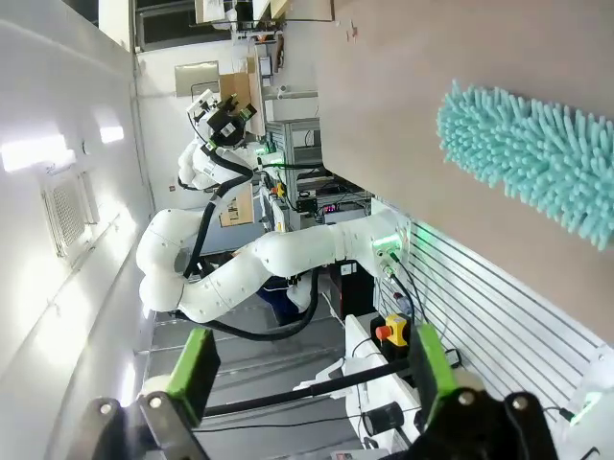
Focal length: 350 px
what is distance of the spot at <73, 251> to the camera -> About 2.64 meters.
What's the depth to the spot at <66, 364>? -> About 2.13 meters.
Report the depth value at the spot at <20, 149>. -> About 1.84 meters.
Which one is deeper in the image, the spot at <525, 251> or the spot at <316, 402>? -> The spot at <316, 402>.
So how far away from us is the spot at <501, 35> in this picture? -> About 0.32 meters.
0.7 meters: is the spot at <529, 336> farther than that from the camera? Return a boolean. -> False
